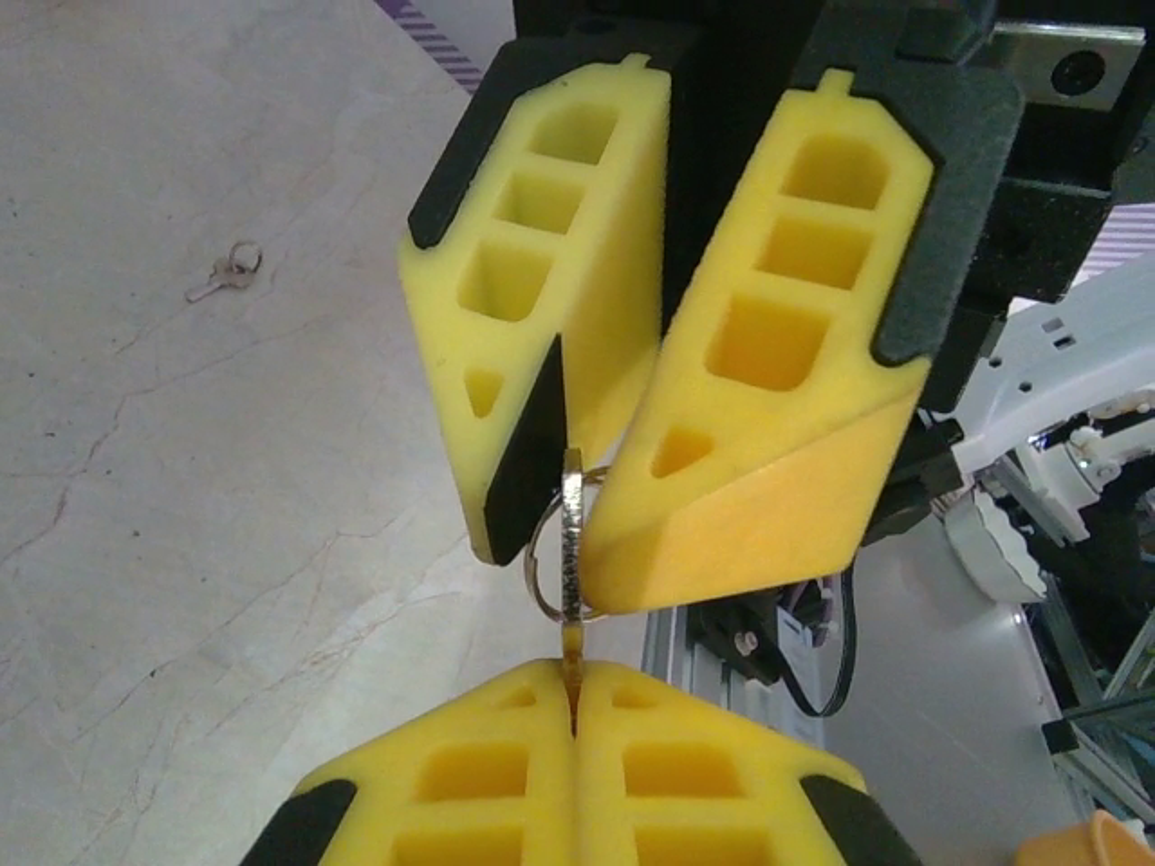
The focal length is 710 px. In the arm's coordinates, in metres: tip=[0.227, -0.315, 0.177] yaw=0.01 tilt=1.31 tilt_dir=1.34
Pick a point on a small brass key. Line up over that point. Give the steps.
Small brass key: at (572, 542)
Spot straight below the gripper: (573, 703)
Error right in the image ≈ -0.017 m
Error up in the image ≈ 0.007 m
Image right, in the arm's axes = (cos(yaw), sin(yaw)) = (cos(0.01), sin(0.01)) = (1.000, 0.010)
Image up, in the arm's axes = (-sin(yaw), cos(yaw)) = (-0.010, 1.000)
Move = error right × image right + error up × image up = -0.017 × (1.000, 0.010) + 0.007 × (-0.010, 1.000) = (-0.017, 0.007) m
Target = tip + move = (0.227, -0.315) + (-0.017, 0.007) = (0.210, -0.308) m
Length of the move = √((-0.017)² + 0.007²) = 0.018 m
Lined up to begin with (within 0.02 m)? 0.018 < 0.02, so yes
